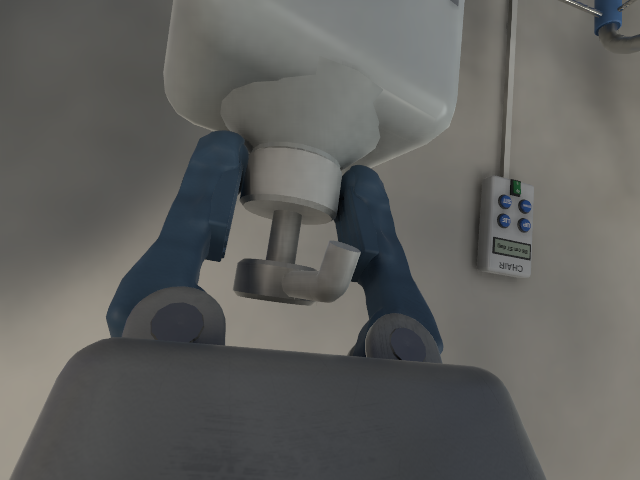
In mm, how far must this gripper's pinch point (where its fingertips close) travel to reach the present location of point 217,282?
465

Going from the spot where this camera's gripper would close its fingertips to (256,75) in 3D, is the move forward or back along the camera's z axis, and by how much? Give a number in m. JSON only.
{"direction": "back", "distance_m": 0.029}

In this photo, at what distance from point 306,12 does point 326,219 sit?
60 millimetres

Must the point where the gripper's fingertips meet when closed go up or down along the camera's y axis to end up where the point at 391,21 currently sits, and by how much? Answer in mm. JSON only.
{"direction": "up", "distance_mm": 41}

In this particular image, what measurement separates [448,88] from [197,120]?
89 mm

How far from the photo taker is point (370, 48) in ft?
0.30

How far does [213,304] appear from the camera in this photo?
67 mm

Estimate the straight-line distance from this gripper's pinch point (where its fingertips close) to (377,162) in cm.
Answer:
4.1

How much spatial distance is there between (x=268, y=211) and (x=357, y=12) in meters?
0.07

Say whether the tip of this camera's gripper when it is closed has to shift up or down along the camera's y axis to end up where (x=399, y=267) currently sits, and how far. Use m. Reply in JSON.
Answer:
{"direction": "down", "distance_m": 0.031}

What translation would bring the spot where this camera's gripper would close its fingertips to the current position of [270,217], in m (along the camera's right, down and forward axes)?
(-0.009, 0.015, 0.004)

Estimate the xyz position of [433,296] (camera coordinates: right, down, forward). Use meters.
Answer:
(0.224, 0.111, 0.646)

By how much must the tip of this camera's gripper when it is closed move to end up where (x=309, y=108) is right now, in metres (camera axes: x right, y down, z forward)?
(0.007, -0.015, -0.025)

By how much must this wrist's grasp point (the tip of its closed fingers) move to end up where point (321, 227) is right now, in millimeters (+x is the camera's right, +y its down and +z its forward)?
(13, 0, 484)

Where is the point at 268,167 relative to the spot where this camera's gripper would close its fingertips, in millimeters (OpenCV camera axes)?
(-6, 1, -20)

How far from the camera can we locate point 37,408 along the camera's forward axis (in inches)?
18.34

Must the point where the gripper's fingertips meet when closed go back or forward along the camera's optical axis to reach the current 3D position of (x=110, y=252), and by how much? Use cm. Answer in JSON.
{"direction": "forward", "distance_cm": 39.1}

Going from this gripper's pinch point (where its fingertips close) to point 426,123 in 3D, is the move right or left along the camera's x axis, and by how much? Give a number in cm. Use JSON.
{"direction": "right", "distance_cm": 4.5}

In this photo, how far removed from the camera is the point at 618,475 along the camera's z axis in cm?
70.9

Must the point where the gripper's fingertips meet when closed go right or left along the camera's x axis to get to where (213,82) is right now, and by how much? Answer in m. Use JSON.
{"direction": "left", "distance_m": 0.021}
